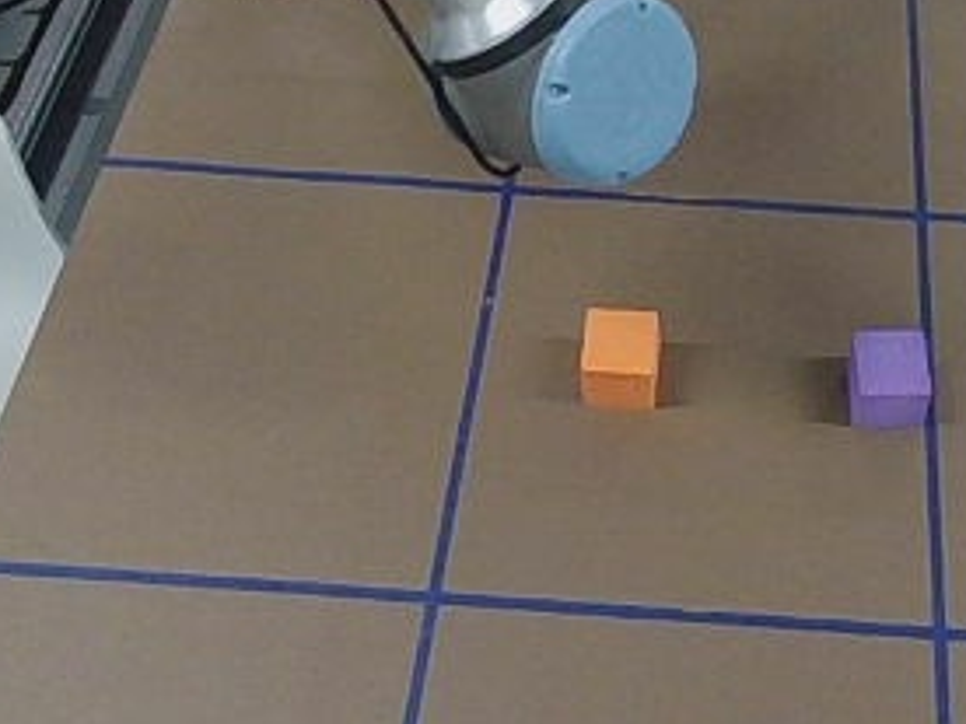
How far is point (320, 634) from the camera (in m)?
1.002
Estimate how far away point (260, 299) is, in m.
1.179
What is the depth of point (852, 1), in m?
1.396
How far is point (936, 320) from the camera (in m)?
1.169
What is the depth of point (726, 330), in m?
1.159
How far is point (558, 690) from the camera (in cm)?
97.8
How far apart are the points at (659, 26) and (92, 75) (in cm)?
199.5
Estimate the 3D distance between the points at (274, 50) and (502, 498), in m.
0.571
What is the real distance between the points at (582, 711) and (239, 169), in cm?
62.6
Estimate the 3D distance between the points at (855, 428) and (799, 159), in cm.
29.6
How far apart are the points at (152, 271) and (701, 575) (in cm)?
58.1
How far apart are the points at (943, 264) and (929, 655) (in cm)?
36.8
